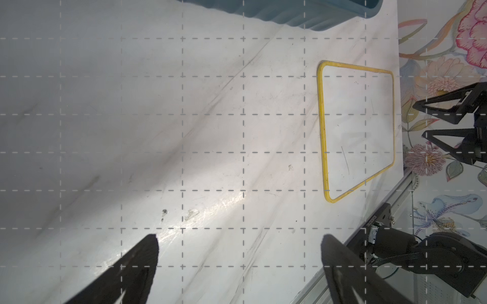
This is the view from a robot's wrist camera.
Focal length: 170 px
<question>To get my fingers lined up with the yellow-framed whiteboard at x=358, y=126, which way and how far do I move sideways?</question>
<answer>Right: 8.8 in</answer>
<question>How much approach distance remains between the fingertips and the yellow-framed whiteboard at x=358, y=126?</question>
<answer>9.6 in</answer>
